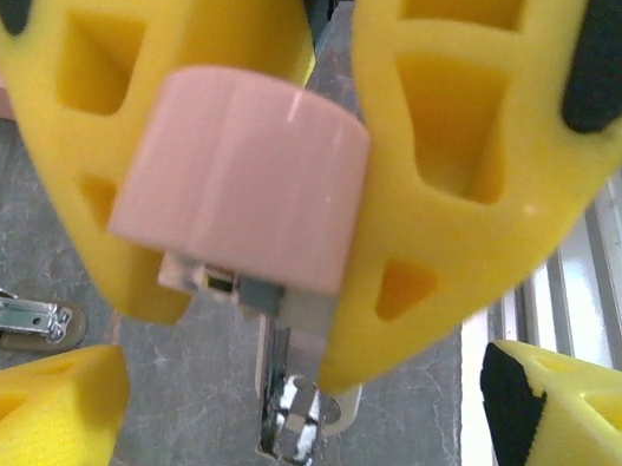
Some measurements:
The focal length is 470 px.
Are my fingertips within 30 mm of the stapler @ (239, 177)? No
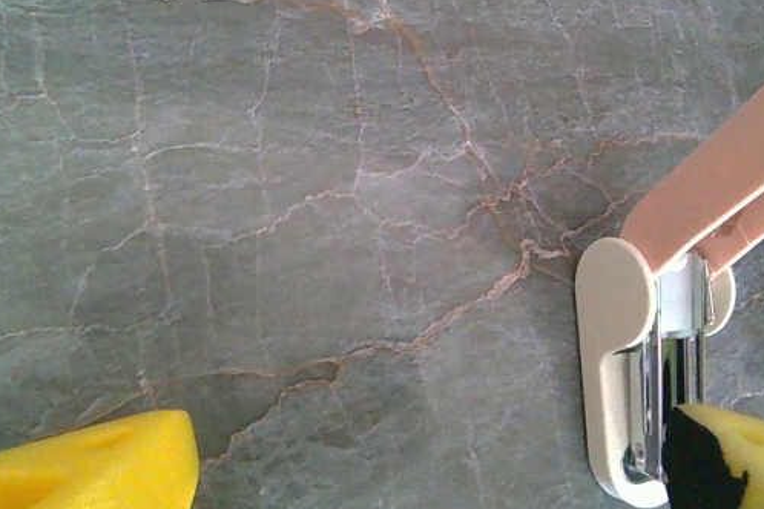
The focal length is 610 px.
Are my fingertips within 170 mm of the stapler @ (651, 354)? Yes
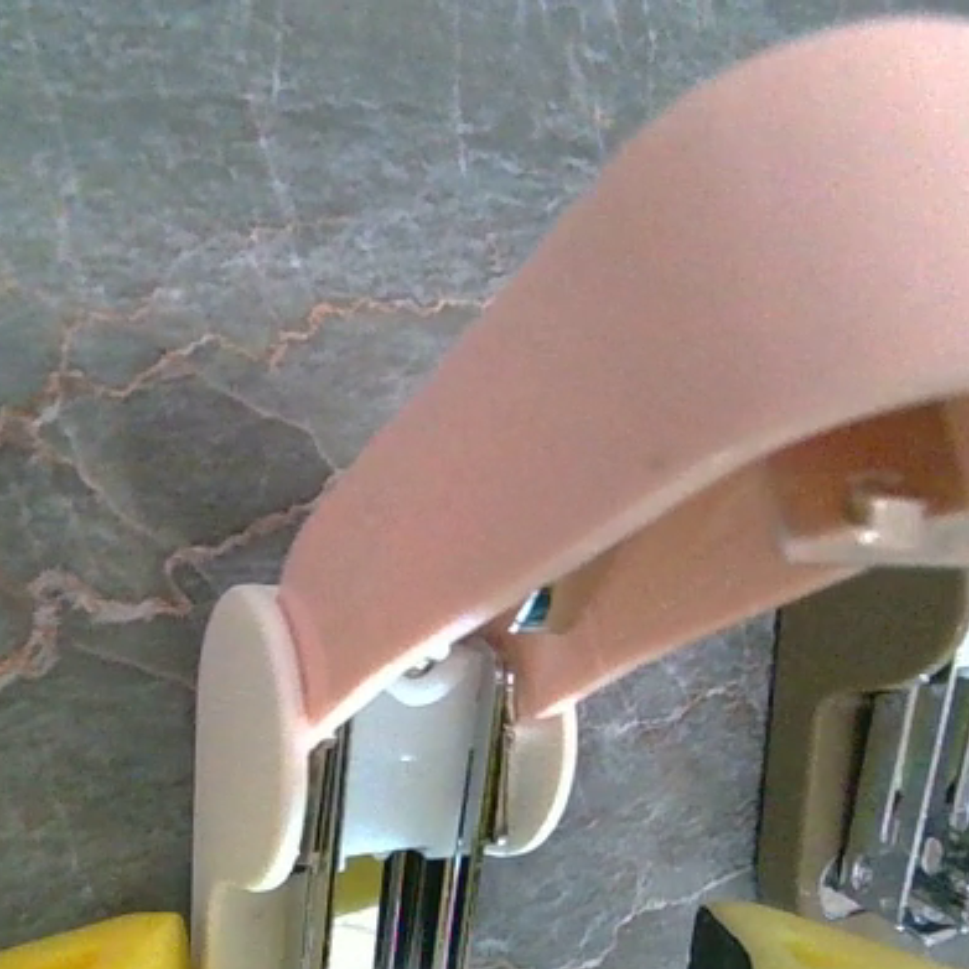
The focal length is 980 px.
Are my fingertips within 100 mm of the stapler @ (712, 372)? Yes
